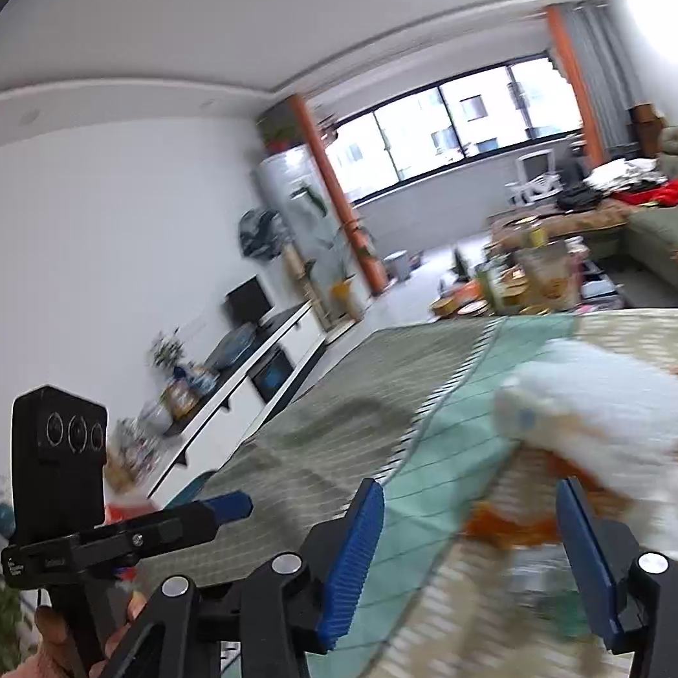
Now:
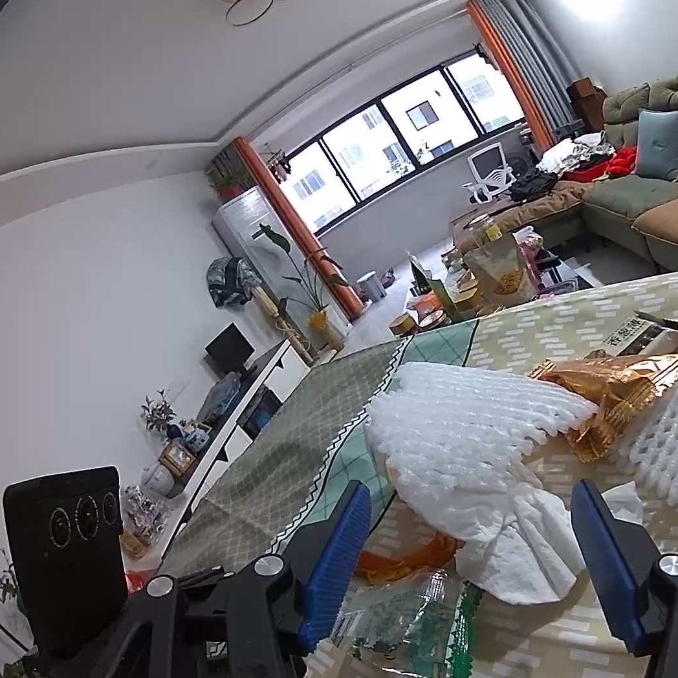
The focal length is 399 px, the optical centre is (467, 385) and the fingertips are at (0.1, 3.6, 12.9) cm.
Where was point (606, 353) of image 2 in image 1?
out of view
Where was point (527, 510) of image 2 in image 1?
out of view
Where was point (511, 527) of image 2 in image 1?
[669, 496]
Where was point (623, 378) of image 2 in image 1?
out of view
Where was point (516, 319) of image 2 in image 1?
[618, 321]
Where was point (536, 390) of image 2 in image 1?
out of view
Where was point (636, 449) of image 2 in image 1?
out of view
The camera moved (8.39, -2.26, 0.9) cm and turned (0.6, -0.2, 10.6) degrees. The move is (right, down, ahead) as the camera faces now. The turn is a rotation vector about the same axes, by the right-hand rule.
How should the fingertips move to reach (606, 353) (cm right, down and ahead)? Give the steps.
Same point in image 1: out of view, so can't triangulate
Depth ≈ 24.0 cm
Right of the camera ≈ 8.7 cm
Down from the camera ≈ -2.0 cm
Offset = (right, down, depth) − fingertips = (8.7, -2.0, 24.0) − (0.1, 3.6, 12.9) = (8.6, -5.6, 11.1) cm
Between the fingers? no
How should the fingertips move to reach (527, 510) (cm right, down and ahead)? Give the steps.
Same point in image 1: out of view, so can't triangulate
Depth ≈ 15.5 cm
Right of the camera ≈ 2.4 cm
Down from the camera ≈ 5.1 cm
Offset = (right, down, depth) − fingertips = (2.4, 5.1, 15.5) − (0.1, 3.6, 12.9) = (2.3, 1.5, 2.6) cm
Between the fingers? no
